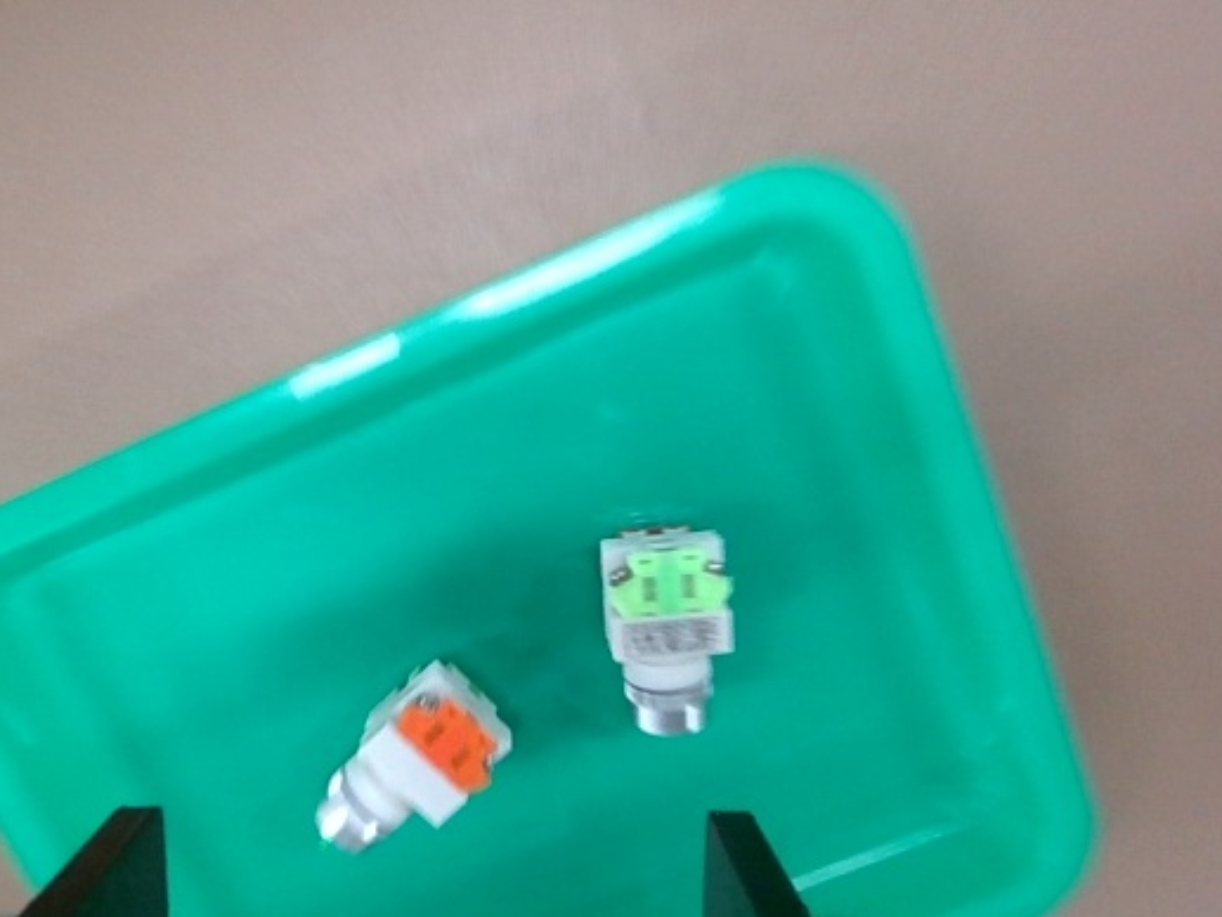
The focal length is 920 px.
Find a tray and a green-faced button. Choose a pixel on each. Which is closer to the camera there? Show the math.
Tray: at (159, 615), depth ≈ 31.0 cm
Green-faced button: at (667, 603), depth ≈ 27.8 cm
Depths: 27.8 < 31.0
Closer: green-faced button
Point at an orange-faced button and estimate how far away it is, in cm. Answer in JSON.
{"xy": [419, 752], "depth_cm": 28.8}
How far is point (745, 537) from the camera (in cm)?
30.3
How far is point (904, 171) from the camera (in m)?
0.278
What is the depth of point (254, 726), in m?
0.319
